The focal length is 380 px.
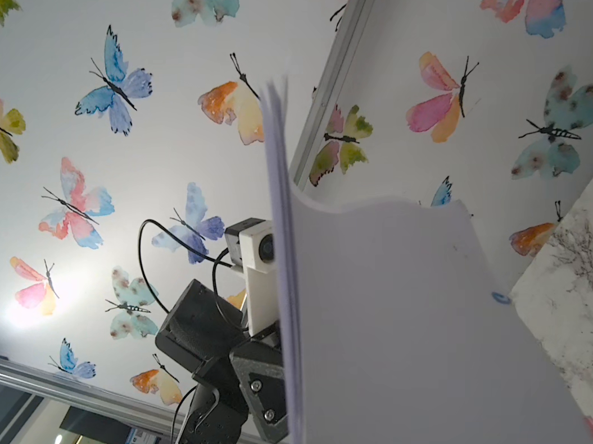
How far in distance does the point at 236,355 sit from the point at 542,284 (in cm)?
49.8

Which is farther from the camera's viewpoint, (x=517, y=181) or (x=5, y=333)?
(x=5, y=333)

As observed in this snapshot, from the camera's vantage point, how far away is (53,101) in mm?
616

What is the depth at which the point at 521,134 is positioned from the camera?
59.5 centimetres

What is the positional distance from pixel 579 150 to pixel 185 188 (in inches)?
24.52

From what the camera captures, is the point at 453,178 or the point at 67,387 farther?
the point at 67,387

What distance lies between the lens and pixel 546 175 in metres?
0.611

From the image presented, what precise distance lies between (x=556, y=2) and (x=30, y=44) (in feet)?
2.440

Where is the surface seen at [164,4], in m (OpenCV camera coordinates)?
(-0.187, -0.283, 0.562)

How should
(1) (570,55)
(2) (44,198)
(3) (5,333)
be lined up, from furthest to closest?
1. (3) (5,333)
2. (2) (44,198)
3. (1) (570,55)

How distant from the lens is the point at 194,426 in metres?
0.347

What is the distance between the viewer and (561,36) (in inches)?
21.55

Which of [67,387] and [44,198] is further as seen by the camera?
[67,387]

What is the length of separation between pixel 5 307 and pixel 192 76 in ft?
1.852

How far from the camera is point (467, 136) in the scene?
23.61 inches

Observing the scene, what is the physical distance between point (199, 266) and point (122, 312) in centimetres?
18.7

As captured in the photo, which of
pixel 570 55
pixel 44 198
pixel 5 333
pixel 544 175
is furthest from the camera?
pixel 5 333

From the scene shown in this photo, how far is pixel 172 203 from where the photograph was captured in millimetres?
662

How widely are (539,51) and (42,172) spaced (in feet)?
2.590

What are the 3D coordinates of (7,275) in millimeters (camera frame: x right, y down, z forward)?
(-554, 98, 701)

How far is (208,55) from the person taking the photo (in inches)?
22.94

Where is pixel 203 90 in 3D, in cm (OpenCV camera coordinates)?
(-14.3, -18.4, 60.0)

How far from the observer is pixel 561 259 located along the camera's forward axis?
0.539 m
